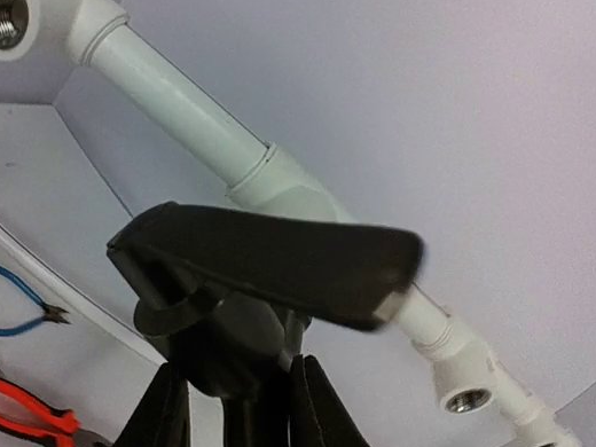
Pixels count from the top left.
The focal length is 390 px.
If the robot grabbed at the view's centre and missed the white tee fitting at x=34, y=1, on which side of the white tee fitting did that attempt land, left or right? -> right
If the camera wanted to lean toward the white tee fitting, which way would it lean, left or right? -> left
